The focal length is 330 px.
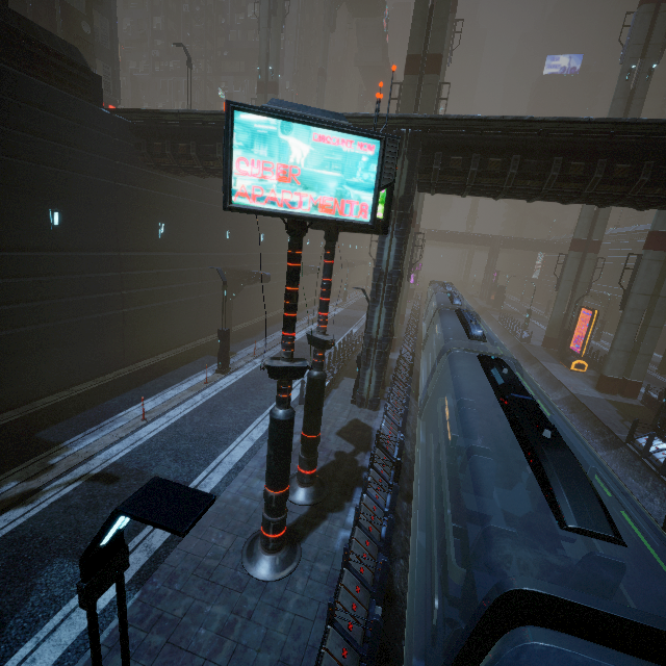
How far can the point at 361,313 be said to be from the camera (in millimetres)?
38688

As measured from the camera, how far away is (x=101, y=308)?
15641 mm

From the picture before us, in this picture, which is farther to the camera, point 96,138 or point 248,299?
point 248,299

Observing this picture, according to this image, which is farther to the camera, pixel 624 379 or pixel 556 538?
pixel 624 379

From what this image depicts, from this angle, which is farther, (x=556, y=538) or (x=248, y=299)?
(x=248, y=299)

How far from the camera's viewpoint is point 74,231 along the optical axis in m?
14.1

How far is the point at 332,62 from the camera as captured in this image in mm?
70750

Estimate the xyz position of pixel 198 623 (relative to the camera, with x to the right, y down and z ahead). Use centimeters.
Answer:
(-266, 575, 658)

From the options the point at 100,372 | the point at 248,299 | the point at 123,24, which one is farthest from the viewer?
the point at 123,24

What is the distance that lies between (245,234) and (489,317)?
36.8 m

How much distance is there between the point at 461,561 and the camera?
6.26 metres

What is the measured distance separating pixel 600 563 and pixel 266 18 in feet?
145

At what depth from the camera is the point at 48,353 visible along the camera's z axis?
1389 cm

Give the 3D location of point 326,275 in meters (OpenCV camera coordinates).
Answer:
(-0.18, -1.50, 8.64)

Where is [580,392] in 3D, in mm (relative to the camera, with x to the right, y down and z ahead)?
(15876, 3844, 21391)

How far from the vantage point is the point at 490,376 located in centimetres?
760

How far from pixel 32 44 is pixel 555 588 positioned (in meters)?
20.1

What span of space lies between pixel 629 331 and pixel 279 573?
2412cm

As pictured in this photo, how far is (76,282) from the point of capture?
14.3 meters

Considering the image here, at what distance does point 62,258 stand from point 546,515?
17738 mm

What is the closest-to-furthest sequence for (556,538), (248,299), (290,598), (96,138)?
1. (556,538)
2. (290,598)
3. (96,138)
4. (248,299)

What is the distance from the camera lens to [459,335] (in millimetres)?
18234

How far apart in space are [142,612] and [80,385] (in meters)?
12.0
